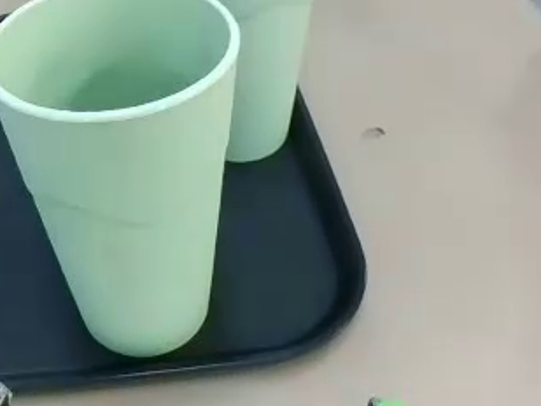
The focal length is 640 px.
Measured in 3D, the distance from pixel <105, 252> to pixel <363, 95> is 27.7 cm.
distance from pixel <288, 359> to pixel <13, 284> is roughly 15.2 cm
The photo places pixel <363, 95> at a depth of 45.5 cm.
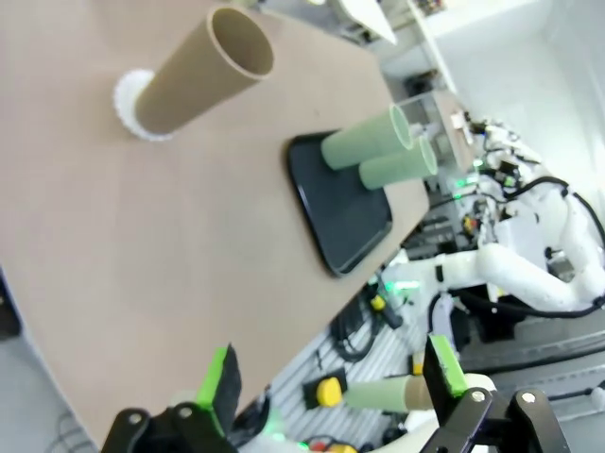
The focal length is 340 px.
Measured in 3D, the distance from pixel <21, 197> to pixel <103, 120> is 14.1 cm.
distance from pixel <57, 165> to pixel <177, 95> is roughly 14.2 cm
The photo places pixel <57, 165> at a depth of 28.3 cm.
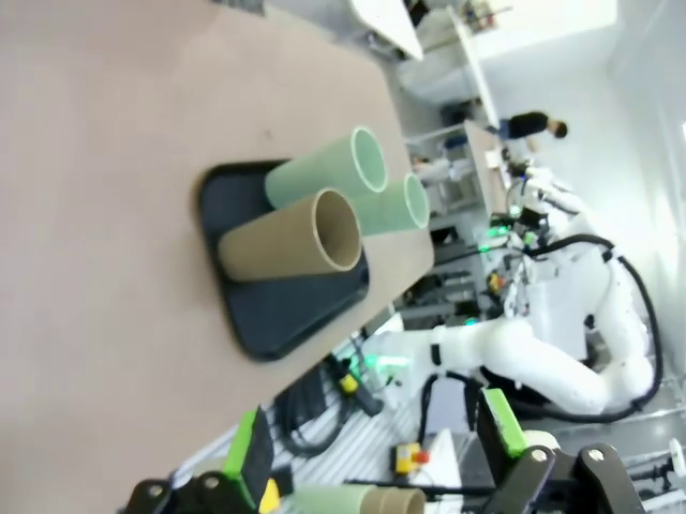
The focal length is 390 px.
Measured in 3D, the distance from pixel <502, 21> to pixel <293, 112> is 356.8 cm.
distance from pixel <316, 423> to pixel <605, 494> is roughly 74.6 cm
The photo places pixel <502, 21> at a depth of 298.1 cm.
